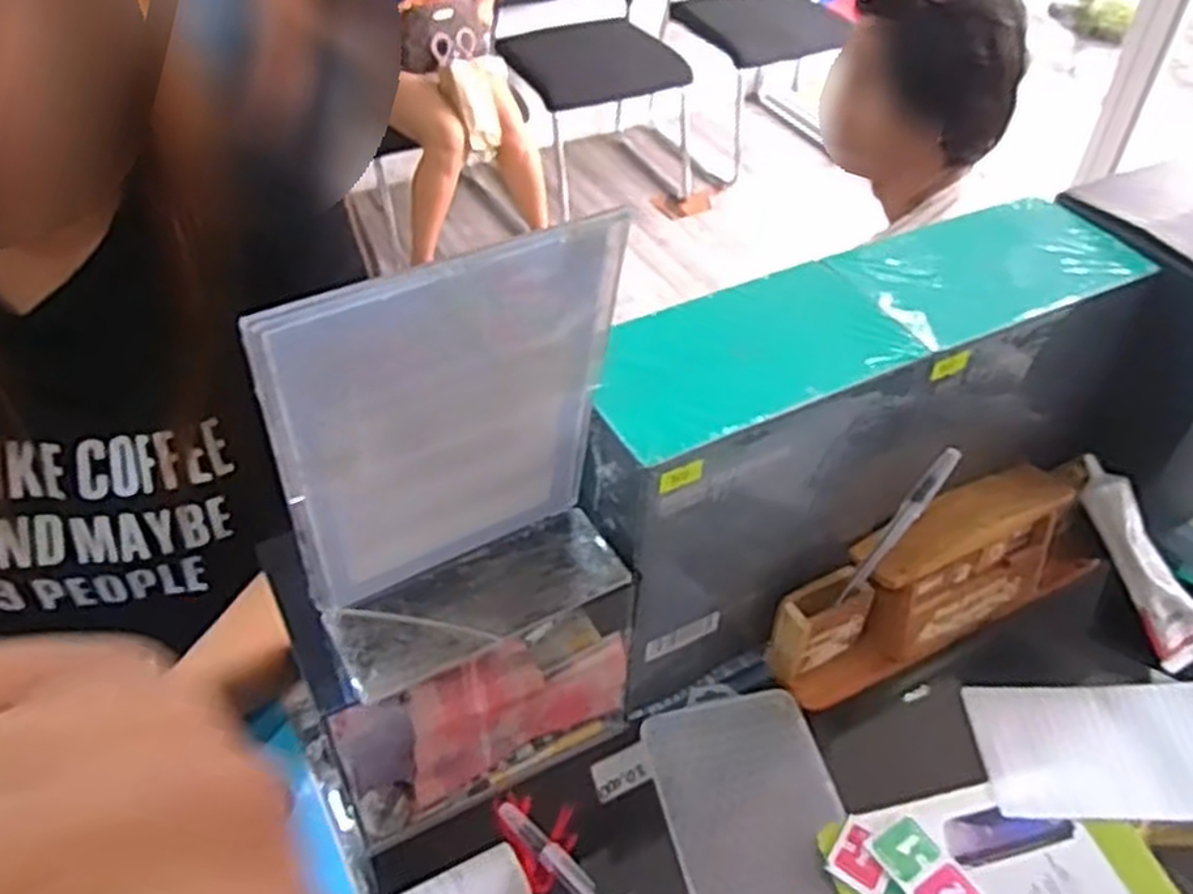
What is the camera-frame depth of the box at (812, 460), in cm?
53.4
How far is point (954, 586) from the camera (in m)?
0.525
